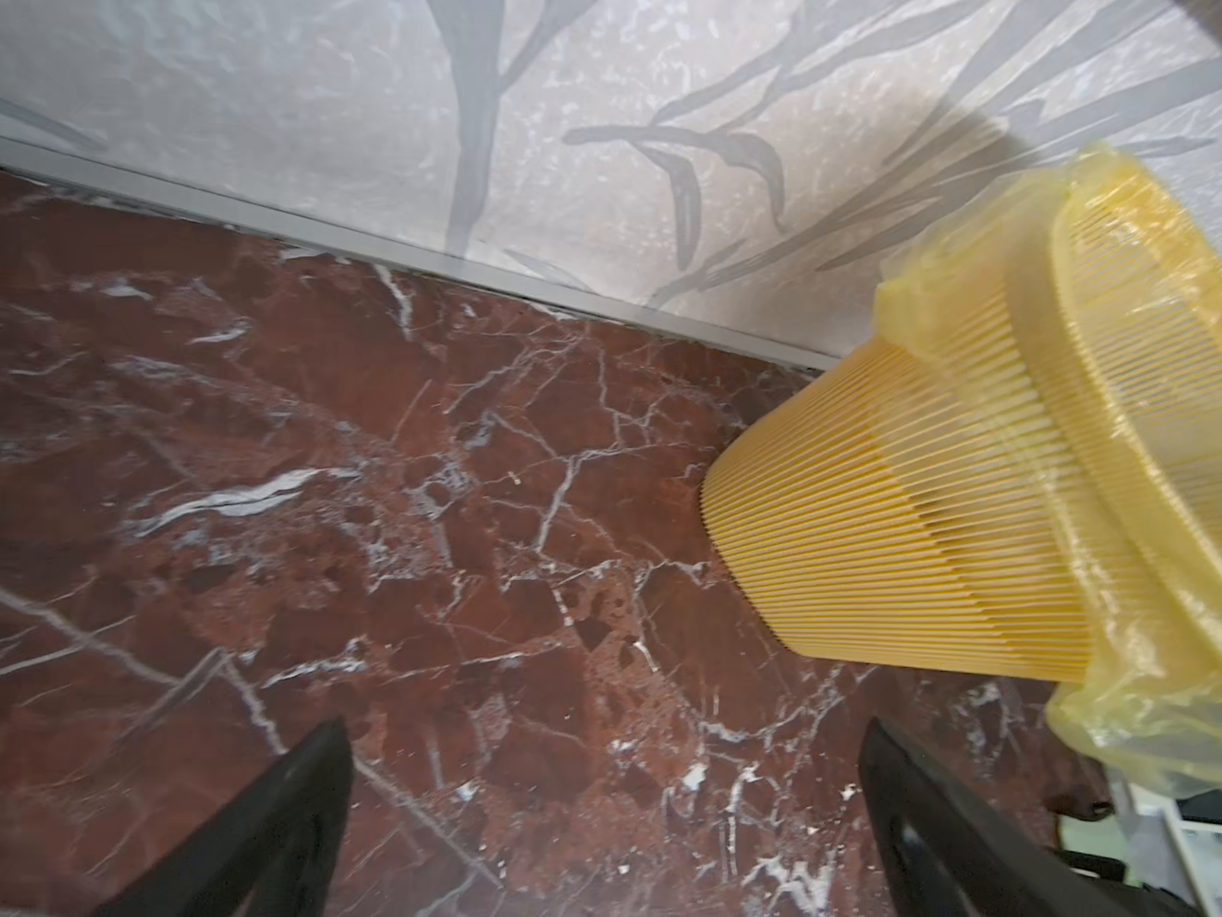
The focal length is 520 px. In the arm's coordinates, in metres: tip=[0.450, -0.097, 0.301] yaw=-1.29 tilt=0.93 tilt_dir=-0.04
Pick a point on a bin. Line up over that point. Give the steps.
Bin: pixel (1025, 491)
Going straight down, the gripper lands at: (425, 708)
Gap right in the picture ≈ 0.226 m
Gap up in the picture ≈ 0.088 m
Picture right, in the arm's axes = (cos(yaw), sin(yaw)) = (cos(-1.29), sin(-1.29)) = (0.277, -0.961)
Picture up, in the arm's axes = (-sin(yaw), cos(yaw)) = (0.961, 0.277)
Move = gap right * picture right + gap up * picture up = 0.226 * (0.277, -0.961) + 0.088 * (0.961, 0.277) = (0.147, -0.193) m
Target = tip + move = (0.450, -0.097) + (0.147, -0.193) = (0.597, -0.290) m
Distance to move = sqrt(0.147^2 + (-0.193)^2) = 0.243 m
Already lined up (within 0.02 m)? 0.243 >= 0.02, so no
